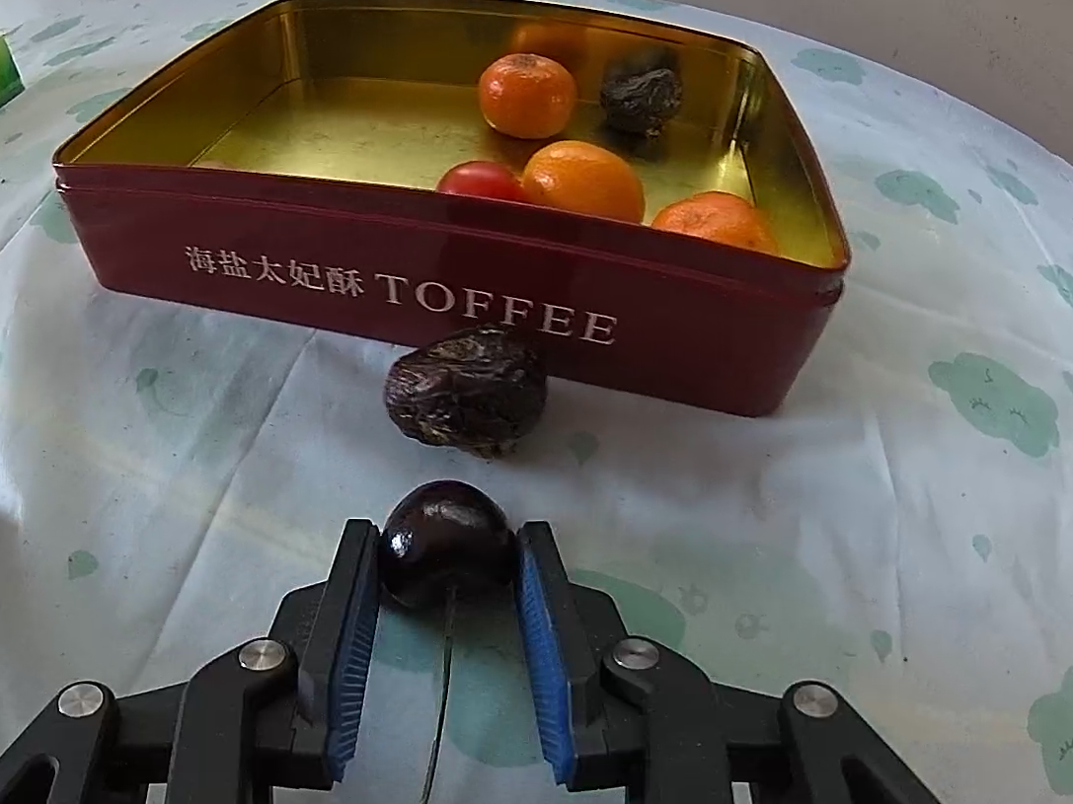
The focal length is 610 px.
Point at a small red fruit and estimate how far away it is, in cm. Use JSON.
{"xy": [485, 180], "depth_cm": 17.4}
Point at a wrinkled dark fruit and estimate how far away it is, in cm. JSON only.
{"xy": [474, 389], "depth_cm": 12.6}
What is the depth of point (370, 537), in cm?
11.2
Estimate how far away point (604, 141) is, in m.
0.25
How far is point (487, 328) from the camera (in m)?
0.14
